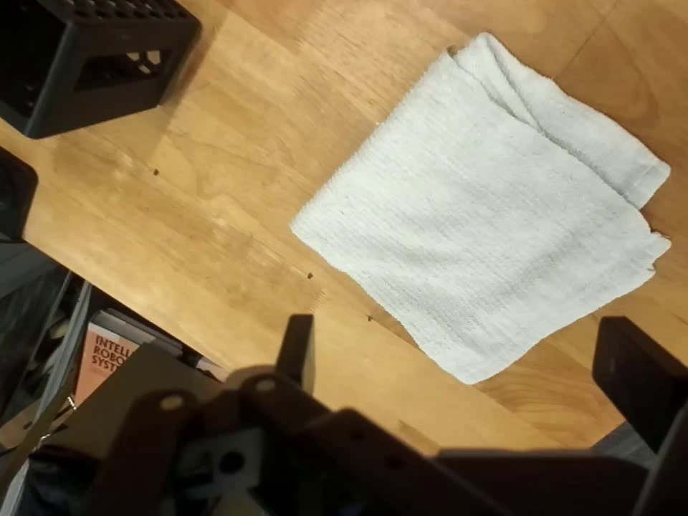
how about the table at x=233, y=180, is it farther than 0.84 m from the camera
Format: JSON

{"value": false}

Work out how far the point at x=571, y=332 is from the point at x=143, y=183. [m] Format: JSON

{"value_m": 0.39}

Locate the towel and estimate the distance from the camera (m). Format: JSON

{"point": [484, 222], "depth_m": 0.40}

